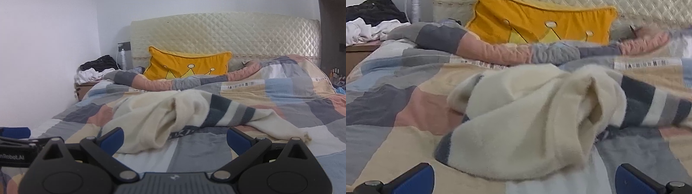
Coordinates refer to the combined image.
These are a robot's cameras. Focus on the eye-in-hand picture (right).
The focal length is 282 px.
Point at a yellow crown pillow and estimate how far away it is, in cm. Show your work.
Location: (541, 25)
Endpoints: (473, 11), (609, 35)
Apparent size = √((609 - 473)² + (35 - 11)²) = 138 px
Actual size ≈ 57.8 cm
Distance = focal length · actual size / apparent size = 282 · 57.8 / 138 = 118.1 cm
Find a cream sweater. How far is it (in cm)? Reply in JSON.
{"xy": [538, 121], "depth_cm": 46.4}
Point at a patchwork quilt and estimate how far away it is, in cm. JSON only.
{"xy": [376, 121], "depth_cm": 53.0}
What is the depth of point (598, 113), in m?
0.479
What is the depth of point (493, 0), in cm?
113.2
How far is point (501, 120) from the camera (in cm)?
45.0
